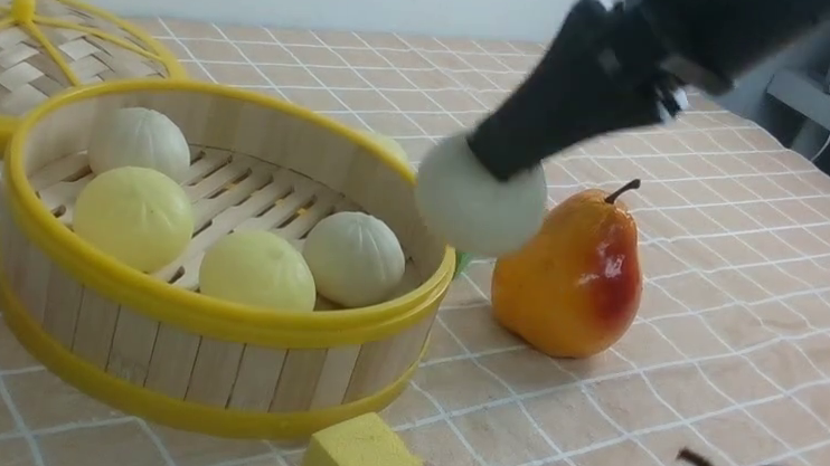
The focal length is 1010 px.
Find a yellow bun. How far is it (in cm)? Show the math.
Position in the image: (132, 216)
Edges: (85, 187), (188, 242)
Size in pixels = √((188 - 85)² + (242 - 187)²) = 117 px
True size ≈ 5.3 cm
Distance from the camera = focal length · true size / size in pixels = 1010 · 5.3 / 117 = 45.8 cm
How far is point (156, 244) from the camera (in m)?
0.46
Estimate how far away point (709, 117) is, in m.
1.04
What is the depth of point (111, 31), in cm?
70.5
